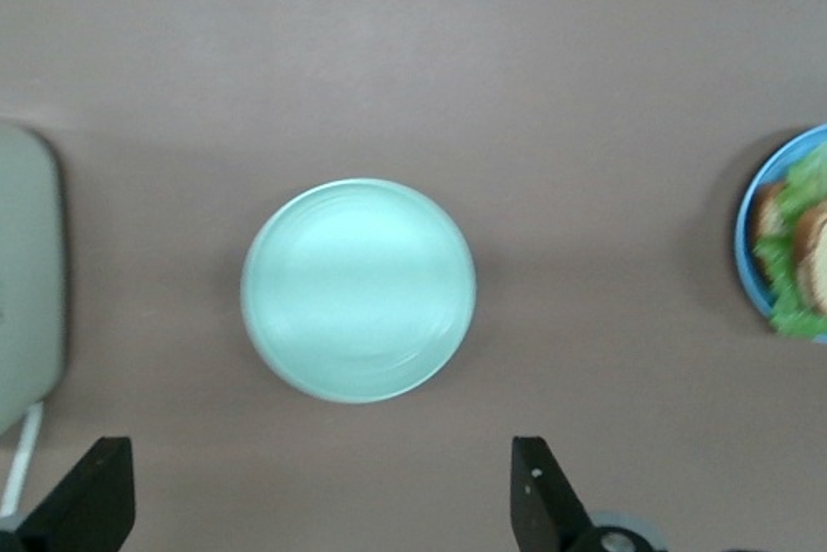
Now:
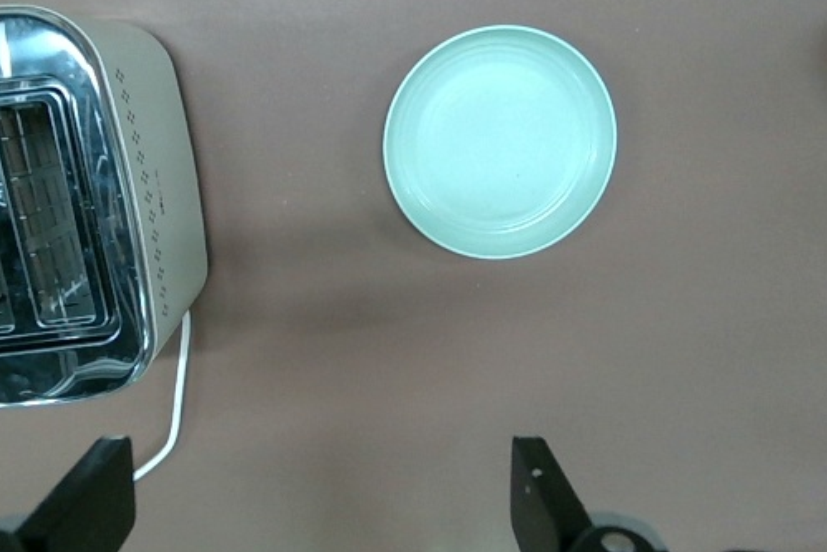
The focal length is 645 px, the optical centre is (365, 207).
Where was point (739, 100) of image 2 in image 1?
[599, 278]
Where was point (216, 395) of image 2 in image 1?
hidden
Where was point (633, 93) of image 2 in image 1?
[498, 258]
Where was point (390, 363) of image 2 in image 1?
[232, 485]
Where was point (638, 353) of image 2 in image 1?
[480, 510]
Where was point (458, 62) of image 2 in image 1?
[330, 206]
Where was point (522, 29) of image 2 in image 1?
[394, 186]
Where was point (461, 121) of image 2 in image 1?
[328, 262]
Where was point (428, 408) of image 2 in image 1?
[265, 536]
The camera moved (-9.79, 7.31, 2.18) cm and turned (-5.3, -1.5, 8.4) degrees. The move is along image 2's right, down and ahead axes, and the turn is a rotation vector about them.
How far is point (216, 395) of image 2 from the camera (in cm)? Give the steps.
In image 1: hidden, so can't triangulate
Estimated depth ≈ 61.4 cm
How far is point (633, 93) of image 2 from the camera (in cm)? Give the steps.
In image 1: (498, 258)
Lens distortion: small
Corrected for the turn = (498, 258) rotated by (5.3, 1.5, -8.4) degrees = (517, 177)
Disparity in x = 517 − 633 = -116 px
Pixels from centre = 517 − 365 = 152 px
Depth = (focal length × move right − pixels from centre × move ahead) ÷ disparity = (645 × (-9.79) − 152 × 2.18) ÷ (-116) = (-6314.55 − 331.36) ÷ (-116) = -6645.91 ÷ (-116) = 57.3 cm
